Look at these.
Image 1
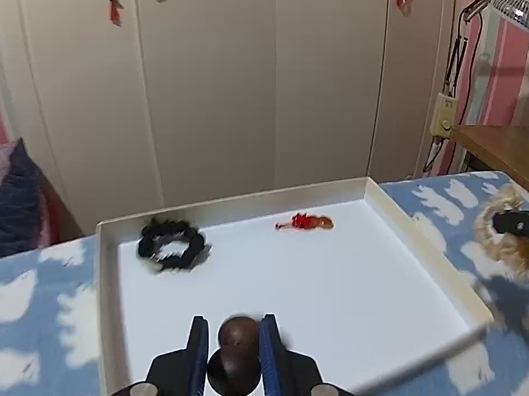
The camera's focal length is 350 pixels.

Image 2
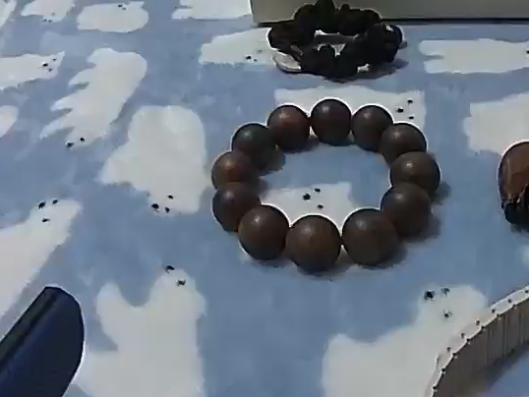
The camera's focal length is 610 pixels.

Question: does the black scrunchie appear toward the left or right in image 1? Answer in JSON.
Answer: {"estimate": "left"}

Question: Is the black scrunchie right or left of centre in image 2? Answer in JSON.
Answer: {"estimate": "right"}

